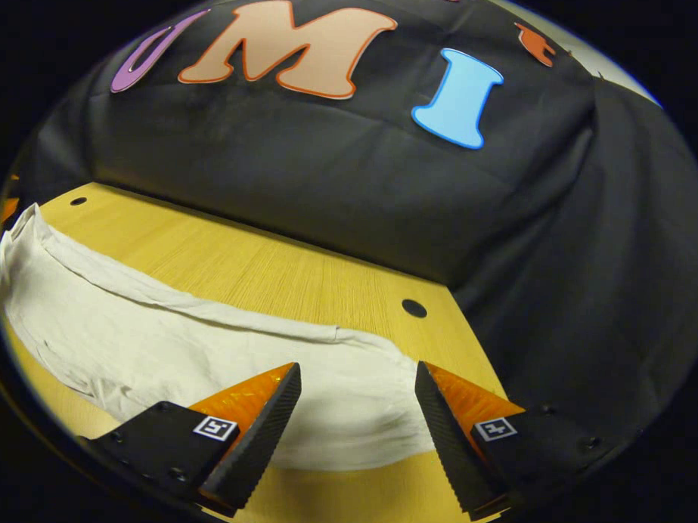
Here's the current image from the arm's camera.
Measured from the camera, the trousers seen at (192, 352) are 7 in away.
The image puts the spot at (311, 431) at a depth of 6 in.
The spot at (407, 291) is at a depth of 20 in.
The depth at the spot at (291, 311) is 12 in.
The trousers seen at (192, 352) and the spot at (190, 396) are 2 in apart.
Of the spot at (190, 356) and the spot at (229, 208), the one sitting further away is the spot at (229, 208).
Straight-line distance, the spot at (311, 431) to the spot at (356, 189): 18 in.
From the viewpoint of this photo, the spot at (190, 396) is 6 in away.
